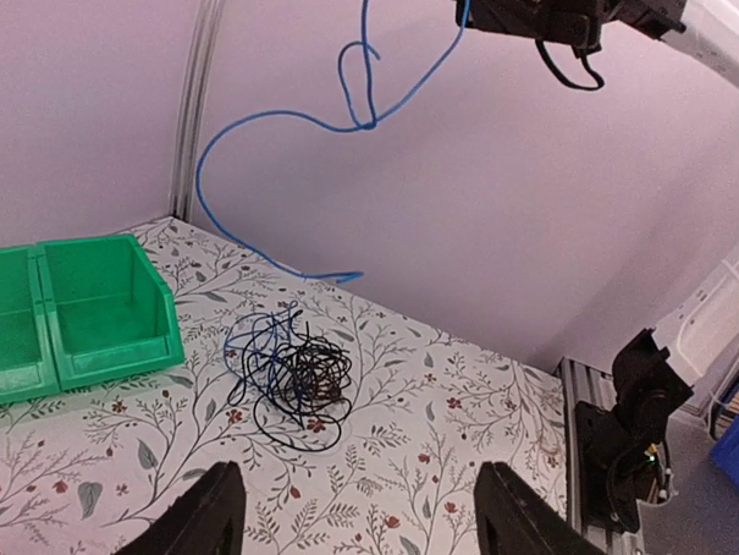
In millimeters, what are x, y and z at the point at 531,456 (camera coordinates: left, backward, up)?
(-172, -390, -188)

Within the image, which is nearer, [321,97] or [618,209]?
[618,209]

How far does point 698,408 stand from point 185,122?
1013 mm

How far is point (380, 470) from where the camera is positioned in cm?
33.7

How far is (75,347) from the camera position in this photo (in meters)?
0.344

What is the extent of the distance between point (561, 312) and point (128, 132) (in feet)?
2.393

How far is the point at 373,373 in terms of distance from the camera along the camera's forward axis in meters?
0.459

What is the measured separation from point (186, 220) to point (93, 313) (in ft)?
1.297

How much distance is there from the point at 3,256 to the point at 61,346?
15.8 cm

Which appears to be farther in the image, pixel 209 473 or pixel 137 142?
pixel 137 142

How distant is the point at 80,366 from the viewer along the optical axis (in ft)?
0.933

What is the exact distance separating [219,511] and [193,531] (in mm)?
15

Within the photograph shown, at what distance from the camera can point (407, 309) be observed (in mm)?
661

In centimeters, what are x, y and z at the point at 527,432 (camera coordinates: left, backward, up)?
(-17.8, -42.5, -17.3)

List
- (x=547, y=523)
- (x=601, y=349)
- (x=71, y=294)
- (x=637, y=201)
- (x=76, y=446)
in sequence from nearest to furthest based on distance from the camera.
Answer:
(x=547, y=523), (x=76, y=446), (x=71, y=294), (x=637, y=201), (x=601, y=349)

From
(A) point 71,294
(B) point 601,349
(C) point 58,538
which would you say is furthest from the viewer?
(B) point 601,349

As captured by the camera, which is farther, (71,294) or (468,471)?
(71,294)

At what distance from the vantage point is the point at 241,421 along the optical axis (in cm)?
34.4

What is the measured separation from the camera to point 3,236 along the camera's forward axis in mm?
409

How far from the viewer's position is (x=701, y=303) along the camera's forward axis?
0.306 metres

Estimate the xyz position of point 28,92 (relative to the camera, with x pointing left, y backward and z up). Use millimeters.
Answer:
(433, -370, 236)

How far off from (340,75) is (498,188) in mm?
287

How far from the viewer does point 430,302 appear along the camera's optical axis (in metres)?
0.644
